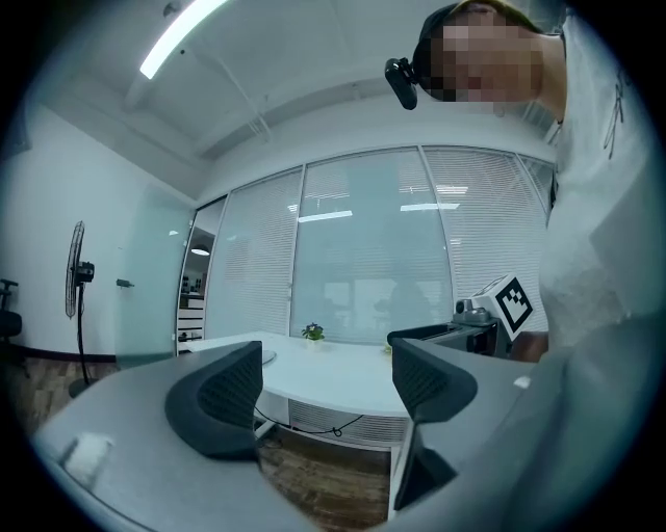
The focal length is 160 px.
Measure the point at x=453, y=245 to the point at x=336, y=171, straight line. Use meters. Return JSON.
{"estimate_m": 1.129}
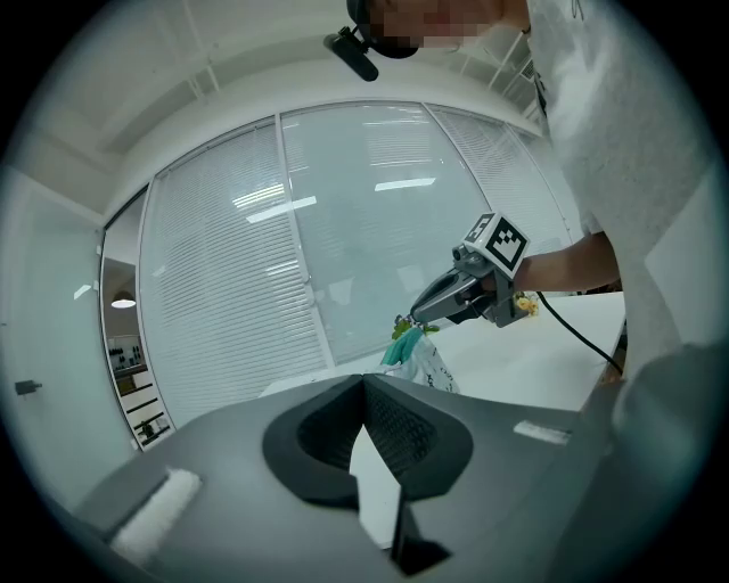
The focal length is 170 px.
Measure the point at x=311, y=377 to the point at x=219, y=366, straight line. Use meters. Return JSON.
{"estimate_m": 0.476}
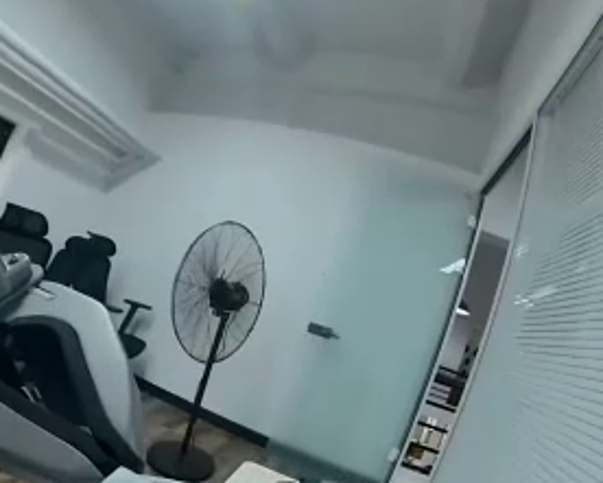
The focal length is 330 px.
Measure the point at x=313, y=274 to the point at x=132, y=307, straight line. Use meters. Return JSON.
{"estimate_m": 1.524}
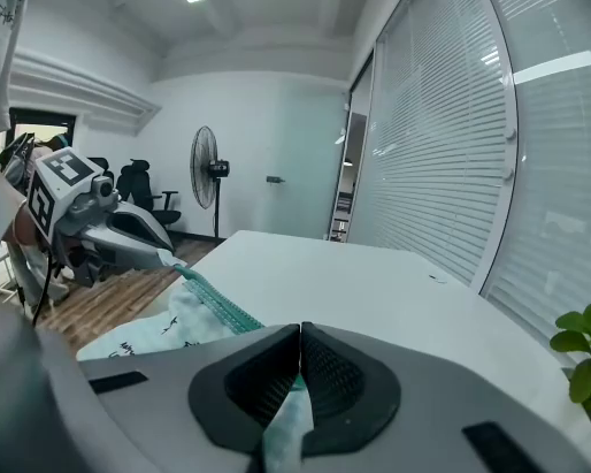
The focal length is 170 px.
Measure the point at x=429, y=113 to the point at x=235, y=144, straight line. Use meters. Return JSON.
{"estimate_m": 2.205}
